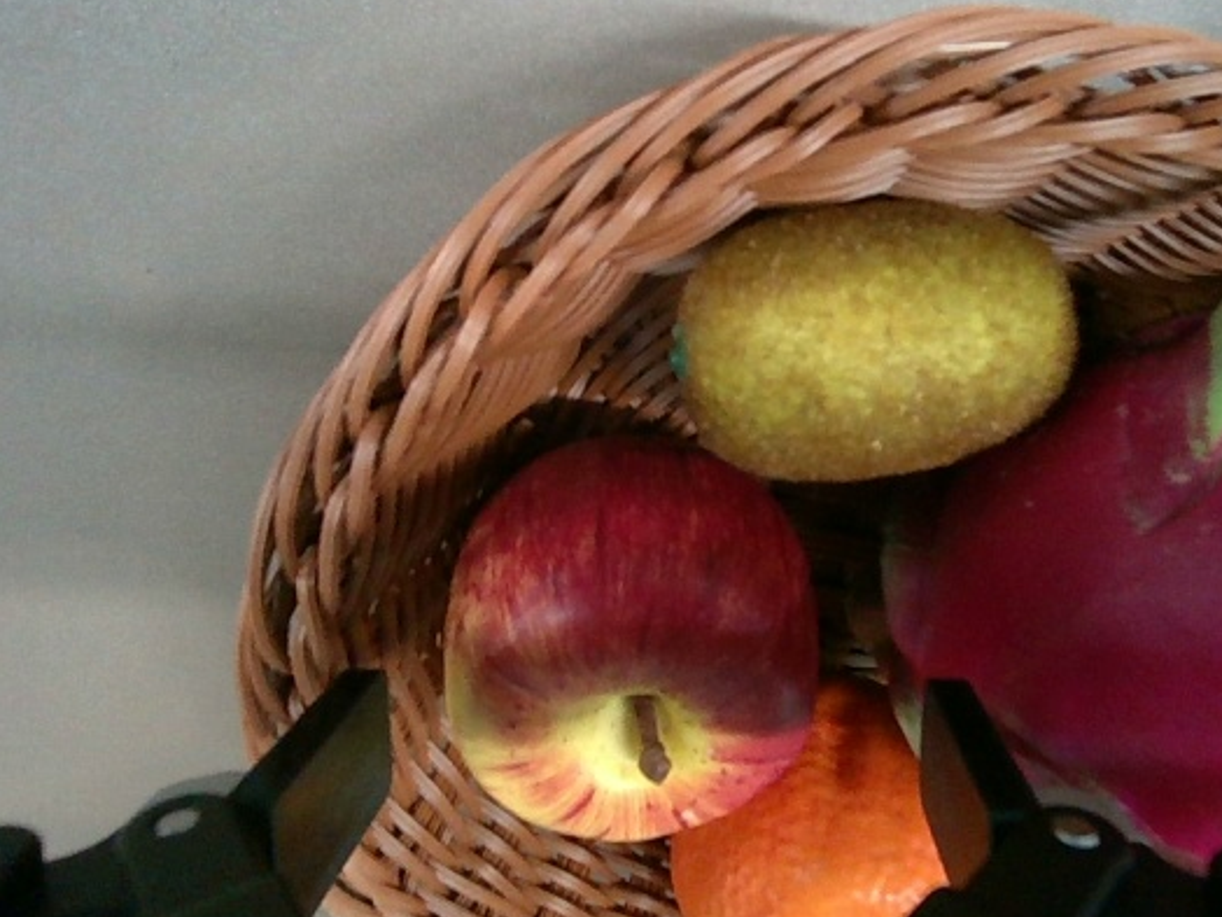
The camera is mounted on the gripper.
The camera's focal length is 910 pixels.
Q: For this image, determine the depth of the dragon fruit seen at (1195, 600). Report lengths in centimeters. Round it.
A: 12 centimeters
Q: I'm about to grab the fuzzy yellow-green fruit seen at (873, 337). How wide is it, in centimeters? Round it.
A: 4 centimeters
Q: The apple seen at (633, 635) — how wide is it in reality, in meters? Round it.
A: 0.06 meters
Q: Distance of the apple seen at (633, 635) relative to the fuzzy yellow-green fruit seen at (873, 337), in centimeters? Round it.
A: 6 centimeters
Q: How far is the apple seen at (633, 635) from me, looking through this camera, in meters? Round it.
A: 0.14 meters
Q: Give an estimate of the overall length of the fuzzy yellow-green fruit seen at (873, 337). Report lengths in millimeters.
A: 64 millimeters
